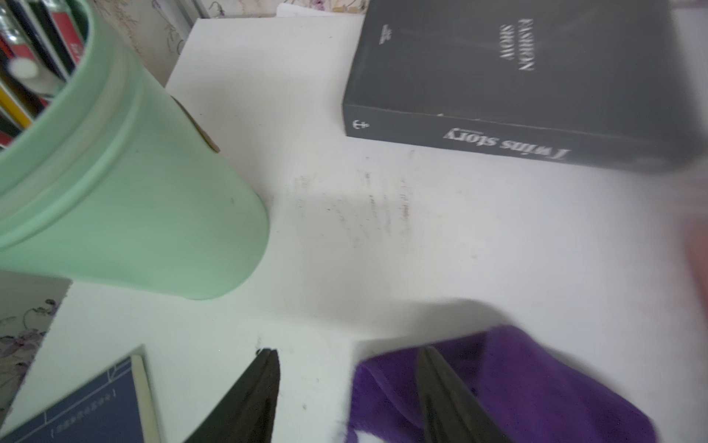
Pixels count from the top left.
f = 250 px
Of the spot at pixel <303, 55> and the spot at pixel <622, 320>, the lower depth value goes to the spot at pixel <622, 320>.
Along the camera's viewing axis, the spot at pixel <627, 173> is 8.3 inches out.
The actual distance between the spot at pixel <303, 55> and the spot at pixel <399, 209> is close to 8.7 inches.
From the viewpoint of this photo, the spot at pixel <399, 209> is 8.8 inches away.
